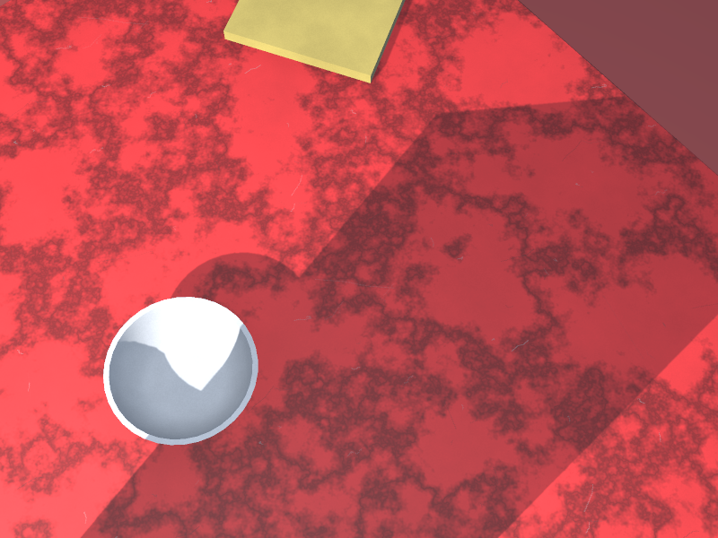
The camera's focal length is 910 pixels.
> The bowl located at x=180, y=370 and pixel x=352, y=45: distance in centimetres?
~24.3 cm
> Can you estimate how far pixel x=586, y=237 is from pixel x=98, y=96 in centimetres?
~32.6 cm
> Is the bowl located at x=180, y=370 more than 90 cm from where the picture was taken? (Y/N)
N
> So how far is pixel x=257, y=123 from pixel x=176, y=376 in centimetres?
~17.5 cm
